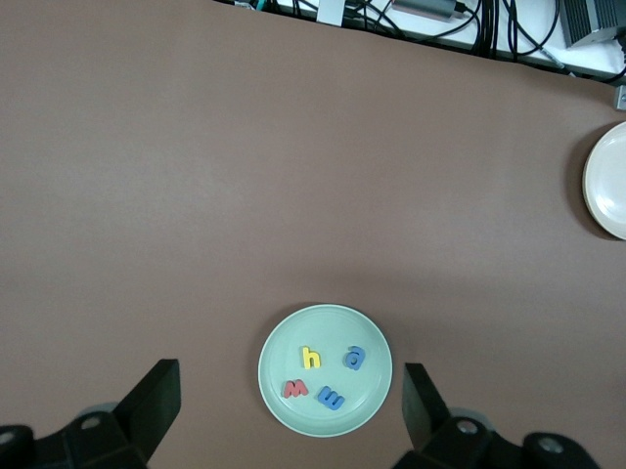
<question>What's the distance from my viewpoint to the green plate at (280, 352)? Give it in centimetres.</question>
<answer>~57.3 centimetres</answer>
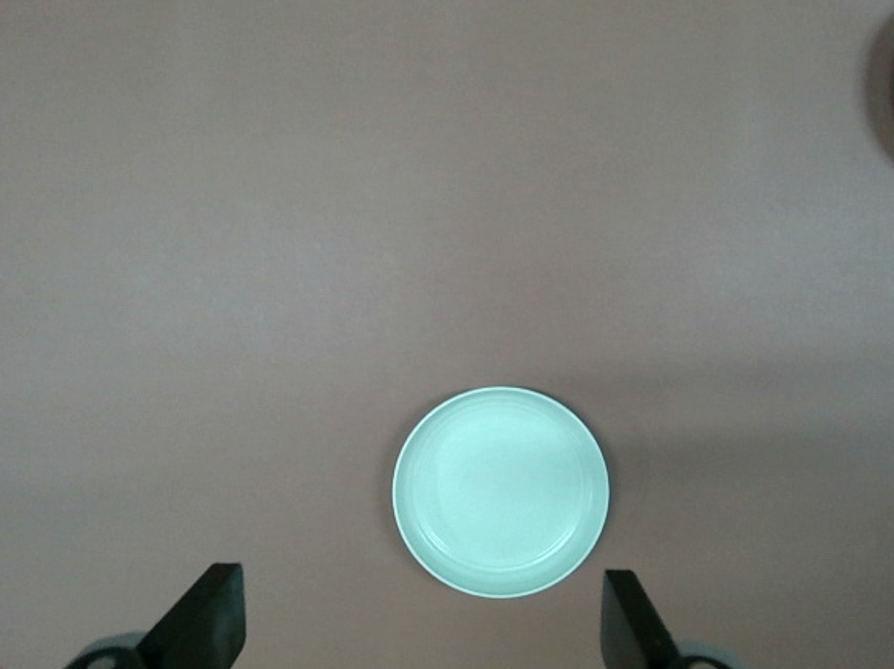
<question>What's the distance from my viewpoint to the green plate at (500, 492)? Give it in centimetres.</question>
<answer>~58.3 centimetres</answer>
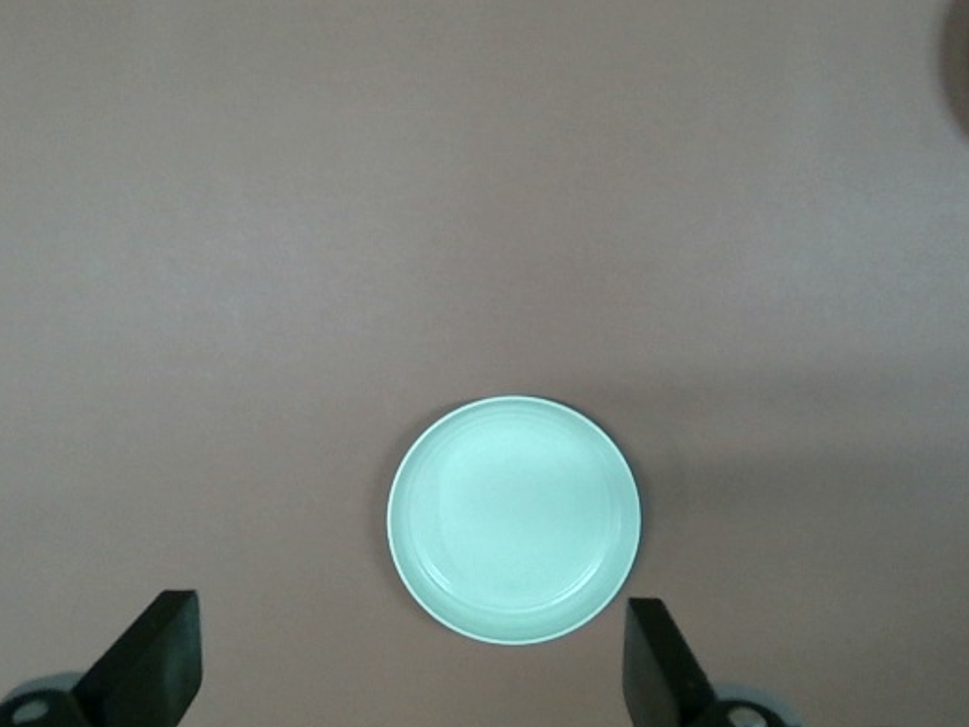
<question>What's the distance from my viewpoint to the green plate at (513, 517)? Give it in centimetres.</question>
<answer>~59.1 centimetres</answer>
